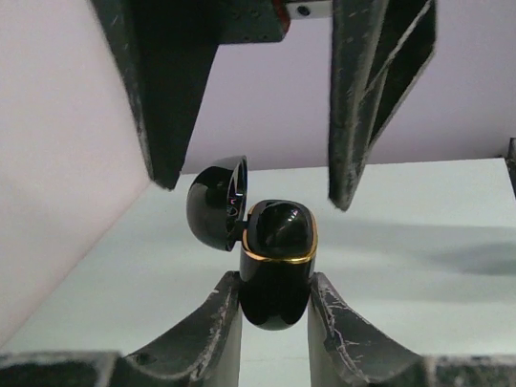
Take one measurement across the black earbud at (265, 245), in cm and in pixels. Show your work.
Real span ≈ 5.3 cm
Endpoints: (214, 163), (305, 307)
Span in the image = √((305 - 214)² + (307 - 163)²) = 170 px
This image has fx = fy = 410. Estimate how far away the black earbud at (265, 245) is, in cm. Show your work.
Depth = focal length · real span / span in the image = 410 · 5.3 / 170 = 12.8 cm
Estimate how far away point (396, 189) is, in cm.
69.6
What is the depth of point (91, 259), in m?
0.719
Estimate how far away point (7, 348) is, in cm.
58.4
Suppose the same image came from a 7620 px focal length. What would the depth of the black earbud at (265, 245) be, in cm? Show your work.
Depth = focal length · real span / span in the image = 7620 · 5.3 / 170 = 237.6 cm
